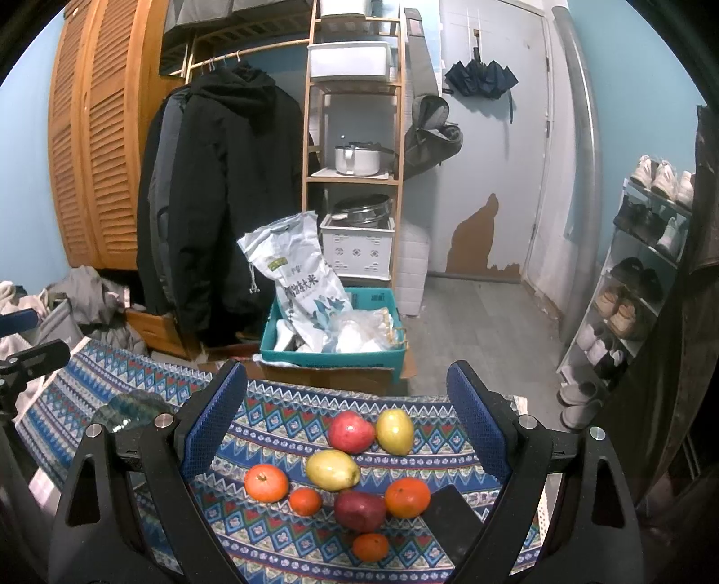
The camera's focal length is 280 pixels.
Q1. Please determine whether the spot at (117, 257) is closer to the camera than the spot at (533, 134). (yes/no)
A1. Yes

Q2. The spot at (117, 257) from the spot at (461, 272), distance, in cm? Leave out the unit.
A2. 189

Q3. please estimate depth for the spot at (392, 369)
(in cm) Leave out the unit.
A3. 66

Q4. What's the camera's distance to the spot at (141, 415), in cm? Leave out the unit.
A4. 40

